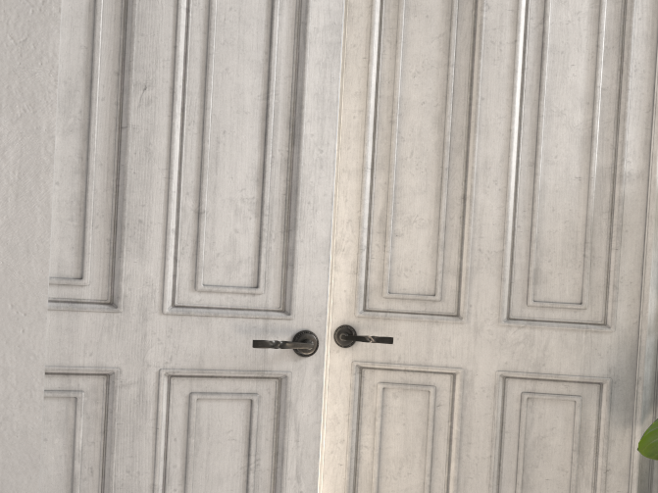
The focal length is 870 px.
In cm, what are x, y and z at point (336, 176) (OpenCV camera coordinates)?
(3, -24, 305)

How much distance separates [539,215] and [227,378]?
3.92 ft

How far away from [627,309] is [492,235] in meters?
0.51

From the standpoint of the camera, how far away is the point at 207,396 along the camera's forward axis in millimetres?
2494

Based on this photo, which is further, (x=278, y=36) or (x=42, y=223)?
(x=278, y=36)

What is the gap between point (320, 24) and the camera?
260 centimetres

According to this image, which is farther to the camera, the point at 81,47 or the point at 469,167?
the point at 469,167

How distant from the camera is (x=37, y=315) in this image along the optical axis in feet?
7.70

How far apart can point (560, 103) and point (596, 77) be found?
0.14m

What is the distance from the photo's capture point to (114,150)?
2.45 metres

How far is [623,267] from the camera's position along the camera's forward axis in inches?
113

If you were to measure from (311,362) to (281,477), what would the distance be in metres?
0.35

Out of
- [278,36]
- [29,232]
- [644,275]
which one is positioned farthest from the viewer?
[644,275]

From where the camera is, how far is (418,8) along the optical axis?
3024 millimetres

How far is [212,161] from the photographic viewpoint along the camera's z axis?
2.52 meters

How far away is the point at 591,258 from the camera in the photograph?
291 centimetres

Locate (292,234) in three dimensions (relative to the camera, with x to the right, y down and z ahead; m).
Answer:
(-0.11, -0.03, 2.57)

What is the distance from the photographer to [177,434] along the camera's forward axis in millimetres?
2477

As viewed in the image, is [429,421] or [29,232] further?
[429,421]

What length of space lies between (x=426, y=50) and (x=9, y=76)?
1369 millimetres

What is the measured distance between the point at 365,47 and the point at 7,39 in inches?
46.8

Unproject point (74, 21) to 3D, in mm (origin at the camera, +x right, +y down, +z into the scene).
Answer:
(-694, -612, 2432)

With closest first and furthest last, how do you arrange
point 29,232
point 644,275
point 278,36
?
point 29,232 < point 278,36 < point 644,275
